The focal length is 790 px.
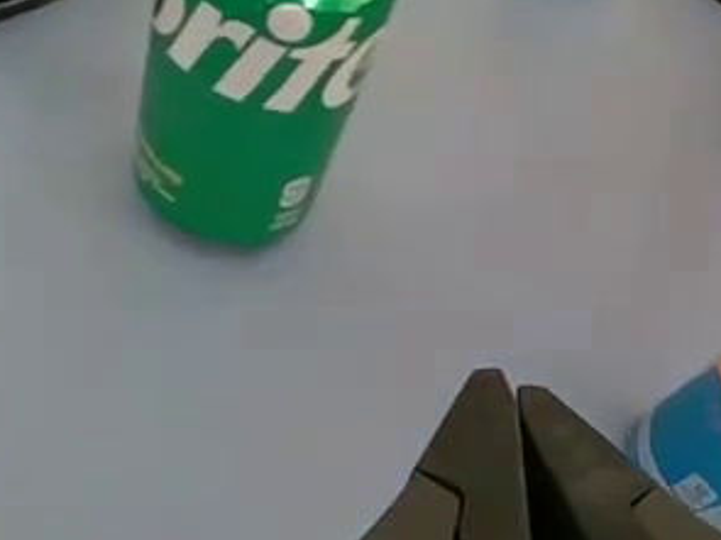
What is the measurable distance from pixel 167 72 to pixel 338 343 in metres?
0.10

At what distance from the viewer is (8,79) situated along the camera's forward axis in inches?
12.04

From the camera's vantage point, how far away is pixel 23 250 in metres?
0.26

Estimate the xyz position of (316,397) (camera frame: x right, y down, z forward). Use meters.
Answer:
(-0.014, 0.042, 0.264)

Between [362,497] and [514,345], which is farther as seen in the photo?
[514,345]

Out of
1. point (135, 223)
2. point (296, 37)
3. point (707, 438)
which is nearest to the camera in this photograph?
point (296, 37)

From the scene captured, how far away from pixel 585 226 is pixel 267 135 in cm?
17.8

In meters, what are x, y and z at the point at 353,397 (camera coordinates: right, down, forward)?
(-0.002, 0.043, 0.268)

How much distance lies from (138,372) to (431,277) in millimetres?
117

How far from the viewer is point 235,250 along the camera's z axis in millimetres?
290

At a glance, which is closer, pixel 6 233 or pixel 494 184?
pixel 6 233

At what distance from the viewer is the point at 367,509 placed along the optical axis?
24.5cm

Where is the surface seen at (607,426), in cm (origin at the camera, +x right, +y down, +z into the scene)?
(9.5, 6.0, 29.3)

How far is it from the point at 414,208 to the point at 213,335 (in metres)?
0.11

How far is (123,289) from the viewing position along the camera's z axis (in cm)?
26.7

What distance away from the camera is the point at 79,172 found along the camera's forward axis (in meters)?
0.29

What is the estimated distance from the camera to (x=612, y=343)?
1.050 feet

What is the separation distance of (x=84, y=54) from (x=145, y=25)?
0.03m

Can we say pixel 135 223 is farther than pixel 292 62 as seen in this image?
Yes

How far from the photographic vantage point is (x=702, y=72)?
1.586 feet

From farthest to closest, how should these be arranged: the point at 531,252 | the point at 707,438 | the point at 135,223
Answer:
the point at 531,252 > the point at 135,223 > the point at 707,438

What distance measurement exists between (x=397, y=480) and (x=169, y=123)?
132 millimetres

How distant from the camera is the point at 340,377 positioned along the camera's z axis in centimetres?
27.1
